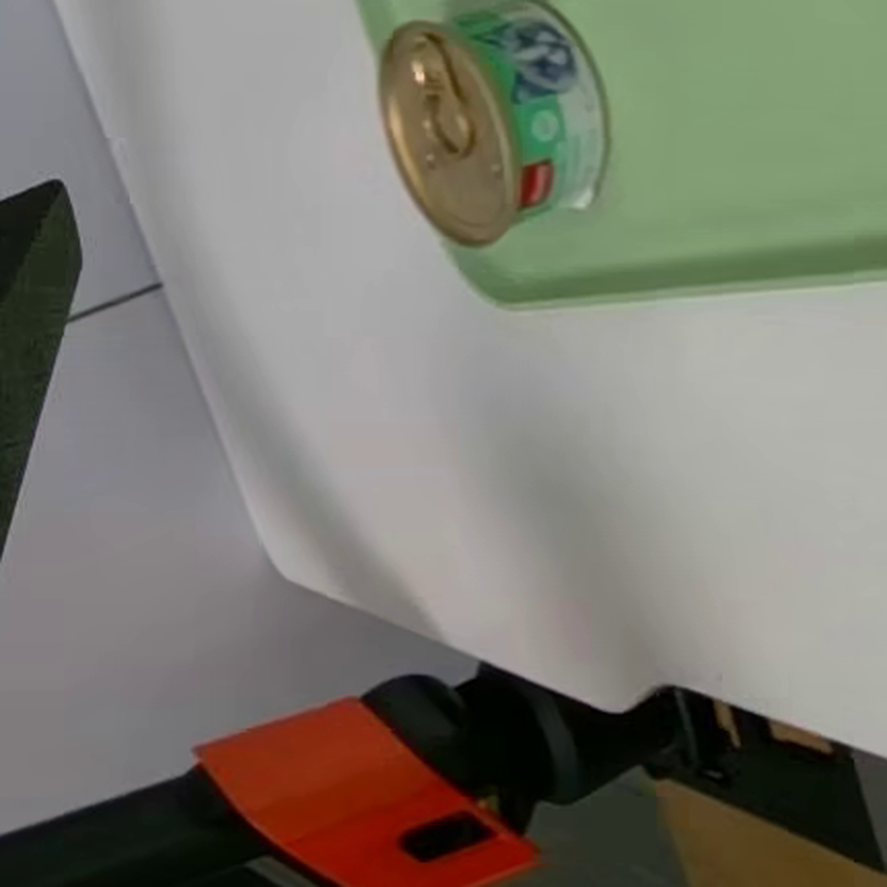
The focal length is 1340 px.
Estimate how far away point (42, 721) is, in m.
0.799
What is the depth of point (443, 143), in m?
0.380
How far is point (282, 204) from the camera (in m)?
0.605
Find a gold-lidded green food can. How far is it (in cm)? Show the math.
Position in the image: (490, 97)
Edges: (472, 13), (518, 222)
Apparent span = sqrt((518 - 472)**2 + (222 - 13)**2) = 214 px
Physical span ~ 5.8 cm
Depth = focal length * physical span / apparent span = 1340 * 5.8 / 214 = 36.3 cm
